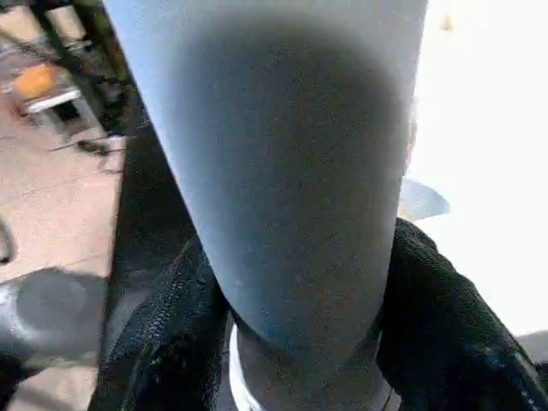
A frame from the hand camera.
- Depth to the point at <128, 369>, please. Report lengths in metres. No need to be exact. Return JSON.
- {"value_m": 0.06}
